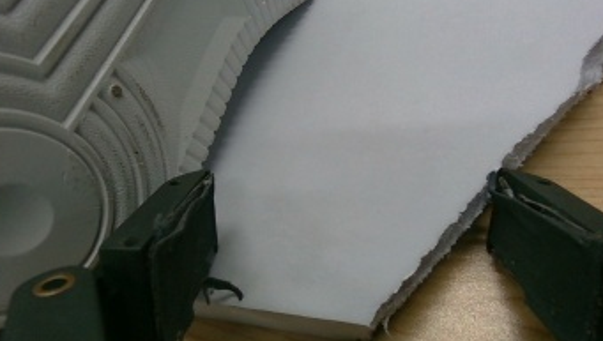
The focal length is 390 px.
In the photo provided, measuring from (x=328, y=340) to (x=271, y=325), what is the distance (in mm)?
15

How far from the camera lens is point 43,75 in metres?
0.074

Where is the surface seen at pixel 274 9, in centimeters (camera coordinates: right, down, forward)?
(-1.0, -6.0, 14.3)

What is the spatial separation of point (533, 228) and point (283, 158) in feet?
0.235

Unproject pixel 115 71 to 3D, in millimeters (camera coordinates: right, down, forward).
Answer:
(-41, -22, 86)

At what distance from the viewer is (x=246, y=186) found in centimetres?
11.3

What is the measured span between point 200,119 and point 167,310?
60 mm

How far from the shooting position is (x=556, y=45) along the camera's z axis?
0.112 m

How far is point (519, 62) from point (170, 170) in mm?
106

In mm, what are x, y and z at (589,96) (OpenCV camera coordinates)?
(93, -24, 119)

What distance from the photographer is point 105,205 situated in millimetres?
87

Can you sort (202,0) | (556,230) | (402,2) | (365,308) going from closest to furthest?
1. (556,230)
2. (365,308)
3. (202,0)
4. (402,2)

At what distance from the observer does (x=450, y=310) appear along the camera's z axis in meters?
0.097

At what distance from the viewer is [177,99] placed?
10.5cm

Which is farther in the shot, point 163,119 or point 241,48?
point 241,48

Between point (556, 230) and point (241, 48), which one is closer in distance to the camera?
point (556, 230)

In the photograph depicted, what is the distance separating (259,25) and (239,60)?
18 mm

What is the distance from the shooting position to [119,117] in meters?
0.088

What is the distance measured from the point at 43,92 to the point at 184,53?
0.040 metres

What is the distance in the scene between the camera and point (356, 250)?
0.095 metres

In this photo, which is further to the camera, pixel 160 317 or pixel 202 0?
pixel 202 0

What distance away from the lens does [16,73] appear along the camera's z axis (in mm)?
70

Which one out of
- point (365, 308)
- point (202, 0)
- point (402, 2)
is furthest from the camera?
point (402, 2)
